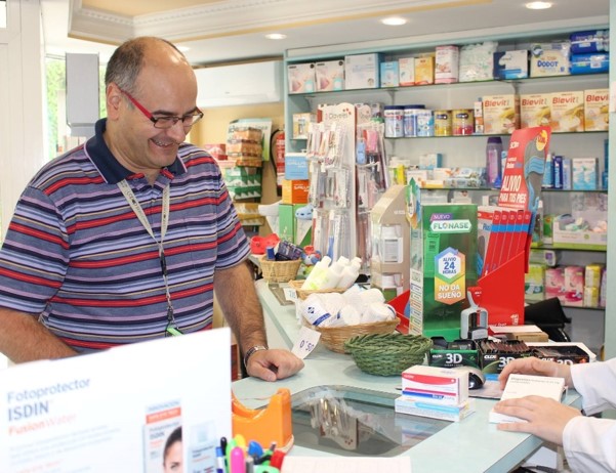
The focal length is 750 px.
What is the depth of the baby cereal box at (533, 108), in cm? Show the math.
Endpoints: (534, 94), (534, 126)
Real size ≈ 25.0 cm
Size in pixels = 126 − 94 = 32 px
Distance = focal length × real size ÷ size in pixels = 750 × 25.0 ÷ 32 = 585.9 cm
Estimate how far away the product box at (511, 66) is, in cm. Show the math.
Endpoints: (493, 64), (528, 64)
Real size ≈ 27.6 cm
Size in pixels = 528 − 493 = 35 px
Distance = focal length × real size ÷ size in pixels = 750 × 27.6 ÷ 35 = 591.4 cm
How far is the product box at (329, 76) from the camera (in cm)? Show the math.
Endpoints: (329, 60), (329, 91)
Real size ≈ 28.3 cm
Size in pixels = 91 − 60 = 31 px
Distance = focal length × real size ÷ size in pixels = 750 × 28.3 ÷ 31 = 684.7 cm
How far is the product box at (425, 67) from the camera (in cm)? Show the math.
Endpoints: (424, 54), (424, 84)
Real size ≈ 26.0 cm
Size in pixels = 84 − 54 = 30 px
Distance = focal length × real size ÷ size in pixels = 750 × 26.0 ÷ 30 = 650.0 cm
